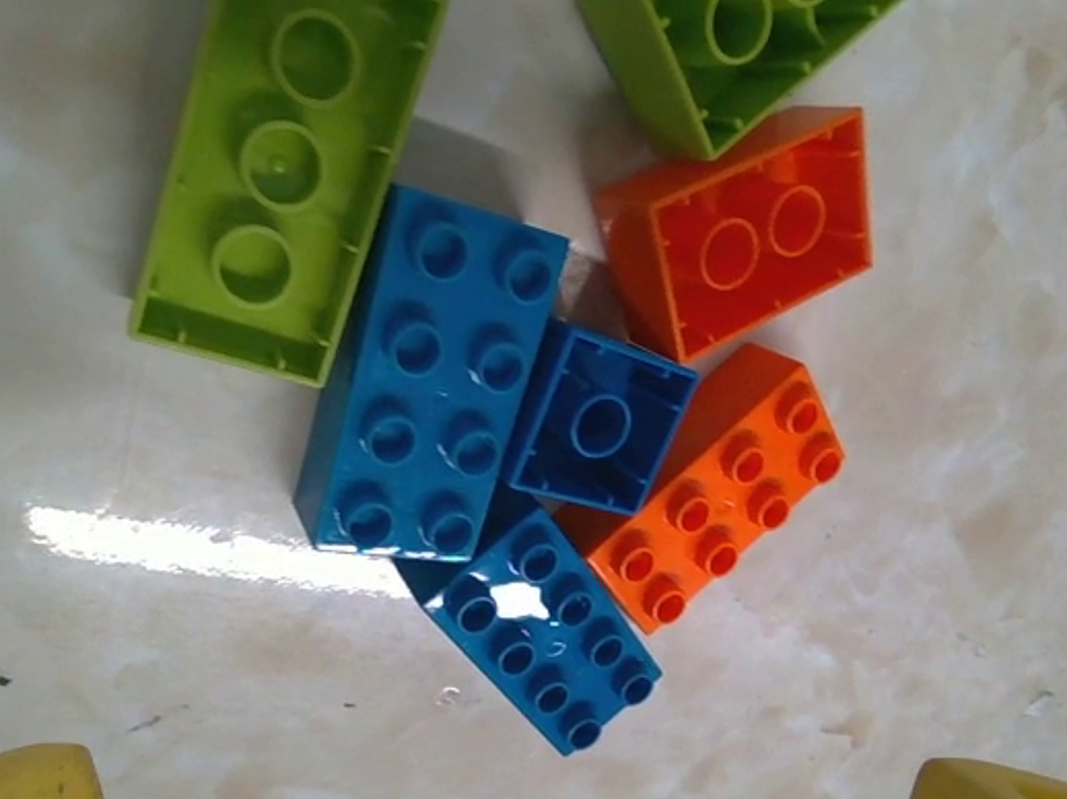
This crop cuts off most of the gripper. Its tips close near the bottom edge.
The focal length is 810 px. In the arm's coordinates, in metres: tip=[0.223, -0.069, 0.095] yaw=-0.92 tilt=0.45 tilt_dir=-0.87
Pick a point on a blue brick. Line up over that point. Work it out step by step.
Blue brick: pixel (460, 285)
Where the gripper would land: (352, 555)
Gap right in the image ≈ 0.022 m
Gap up in the image ≈ 0.046 m
Image right, in the arm's axes = (cos(yaw), sin(yaw)) = (cos(-0.92), sin(-0.92)) = (0.606, -0.796)
Image up, in the arm's axes = (-sin(yaw), cos(yaw)) = (0.796, 0.606)
Move = gap right * image right + gap up * image up = 0.022 * (0.606, -0.796) + 0.046 * (0.796, 0.606) = (0.050, 0.010) m
Goal = tip + move = (0.223, -0.069) + (0.050, 0.010) = (0.273, -0.059) m
Length of the move = sqrt(0.050^2 + 0.010^2) = 0.051 m
Lined up before moving (within 0.02 m)? 0.051 >= 0.02, so no
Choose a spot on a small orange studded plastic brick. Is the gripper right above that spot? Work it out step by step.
Small orange studded plastic brick: pixel (756, 447)
Where the gripper would land: (352, 555)
Gap right in the image ≈ 0.088 m
Gap up in the image ≈ 0.008 m
Image right, in the arm's axes = (cos(yaw), sin(yaw)) = (cos(-0.92), sin(-0.92)) = (0.606, -0.796)
Image up, in the arm's axes = (-sin(yaw), cos(yaw)) = (0.796, 0.606)
Move = gap right * image right + gap up * image up = 0.088 * (0.606, -0.796) + 0.008 * (0.796, 0.606) = (0.060, -0.065) m
Goal = tip + move = (0.223, -0.069) + (0.060, -0.065) = (0.283, -0.134) m
Length of the move = sqrt(0.060^2 + (-0.065)^2) = 0.088 m
Lined up (within 0.02 m)? 0.088 >= 0.02, so no
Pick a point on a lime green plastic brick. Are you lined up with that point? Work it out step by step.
Lime green plastic brick: pixel (310, 79)
Where the gripper would land: (352, 555)
Gap right in the image ≈ 0.001 m
Gap up in the image ≈ 0.077 m
Image right, in the arm's axes = (cos(yaw), sin(yaw)) = (cos(-0.92), sin(-0.92)) = (0.606, -0.796)
Image up, in the arm's axes = (-sin(yaw), cos(yaw)) = (0.796, 0.606)
Move = gap right * image right + gap up * image up = 0.001 * (0.606, -0.796) + 0.077 * (0.796, 0.606) = (0.062, 0.046) m
Goal = tip + move = (0.223, -0.069) + (0.062, 0.046) = (0.285, -0.023) m
Length of the move = sqrt(0.062^2 + 0.046^2) = 0.077 m
Lined up (within 0.02 m)? 0.077 >= 0.02, so no
